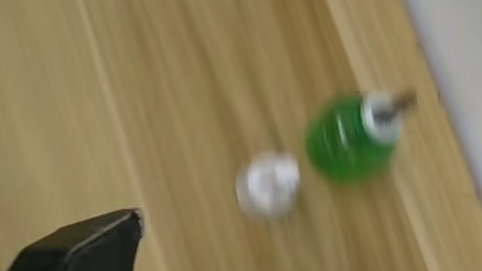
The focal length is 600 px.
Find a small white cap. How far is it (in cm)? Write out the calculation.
Pixel: (267, 185)
Endpoints: (268, 153), (268, 217)
Size in pixels = 217 - 153 = 64 px
Actual size: about 3.4 cm
Distance = focal length * actual size / size in pixels = 600 * 3.4 / 64 = 31.9 cm
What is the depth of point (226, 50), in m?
0.324
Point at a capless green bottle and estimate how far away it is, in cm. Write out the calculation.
Pixel: (352, 140)
Endpoints: (306, 137), (399, 137)
Size in pixels = 399 - 306 = 93 px
Actual size: about 5.0 cm
Distance = focal length * actual size / size in pixels = 600 * 5.0 / 93 = 32.3 cm
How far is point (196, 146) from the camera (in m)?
0.303
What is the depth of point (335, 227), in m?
0.321
